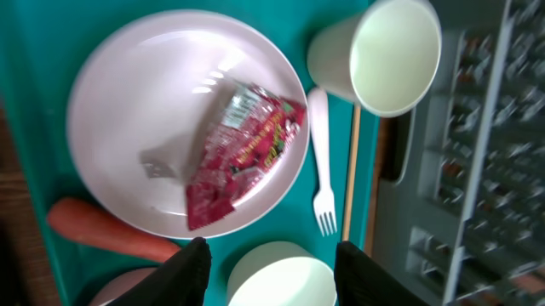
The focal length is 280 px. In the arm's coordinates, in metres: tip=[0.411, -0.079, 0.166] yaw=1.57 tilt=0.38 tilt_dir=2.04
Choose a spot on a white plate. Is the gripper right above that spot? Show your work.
White plate: at (152, 82)
Where the gripper would land: (214, 149)
Offset right in the image ≈ -0.042 m
Offset up in the image ≈ 0.051 m
Image right, in the arm's axes = (cos(yaw), sin(yaw)) = (cos(1.57), sin(1.57)) = (0.001, 1.000)
Image up, in the arm's axes = (-sin(yaw), cos(yaw)) = (-1.000, 0.001)
Move = offset right × image right + offset up × image up = -0.042 × (0.001, 1.000) + 0.051 × (-1.000, 0.001) = (-0.051, -0.042) m
New position = tip + move = (0.411, -0.079) + (-0.051, -0.042) = (0.360, -0.121) m
Length of the move = √((-0.051)² + (-0.042)²) = 0.066 m
Lined up (within 0.02 m)? 0.066 ≥ 0.02, so no
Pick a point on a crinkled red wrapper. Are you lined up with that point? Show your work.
Crinkled red wrapper: at (250, 138)
Where the gripper would land: (214, 149)
Offset right in the image ≈ 0.028 m
Offset up in the image ≈ 0.008 m
Image right, in the arm's axes = (cos(yaw), sin(yaw)) = (cos(1.57), sin(1.57)) = (0.001, 1.000)
Image up, in the arm's axes = (-sin(yaw), cos(yaw)) = (-1.000, 0.001)
Move = offset right × image right + offset up × image up = 0.028 × (0.001, 1.000) + 0.008 × (-1.000, 0.001) = (-0.008, 0.028) m
New position = tip + move = (0.411, -0.079) + (-0.008, 0.028) = (0.403, -0.051) m
Length of the move = √((-0.008)² + 0.028²) = 0.029 m
Lined up (within 0.02 m)? 0.029 ≥ 0.02, so no
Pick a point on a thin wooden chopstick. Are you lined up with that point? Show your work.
Thin wooden chopstick: at (354, 140)
Where the gripper would land: (214, 149)
Offset right in the image ≈ 0.150 m
Offset up in the image ≈ -0.010 m (measured in the arm's xy plane; from this camera angle, the point appears above the landing spot)
Image right, in the arm's axes = (cos(yaw), sin(yaw)) = (cos(1.57), sin(1.57)) = (0.001, 1.000)
Image up, in the arm's axes = (-sin(yaw), cos(yaw)) = (-1.000, 0.001)
Move = offset right × image right + offset up × image up = 0.150 × (0.001, 1.000) + (-0.010) × (-1.000, 0.001) = (0.010, 0.150) m
New position = tip + move = (0.411, -0.079) + (0.010, 0.150) = (0.421, 0.071) m
Length of the move = √(0.010² + 0.150²) = 0.150 m
Lined up (within 0.02 m)? 0.150 ≥ 0.02, so no
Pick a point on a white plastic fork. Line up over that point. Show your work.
White plastic fork: at (324, 199)
Where the gripper would land: (214, 149)
Offset right in the image ≈ 0.118 m
Offset up in the image ≈ -0.073 m
Image right, in the arm's axes = (cos(yaw), sin(yaw)) = (cos(1.57), sin(1.57)) = (0.001, 1.000)
Image up, in the arm's axes = (-sin(yaw), cos(yaw)) = (-1.000, 0.001)
Move = offset right × image right + offset up × image up = 0.118 × (0.001, 1.000) + (-0.073) × (-1.000, 0.001) = (0.073, 0.118) m
New position = tip + move = (0.411, -0.079) + (0.073, 0.118) = (0.484, 0.039) m
Length of the move = √(0.073² + 0.118²) = 0.139 m
Lined up before the move (within 0.02 m)? 0.139 ≥ 0.02, so no
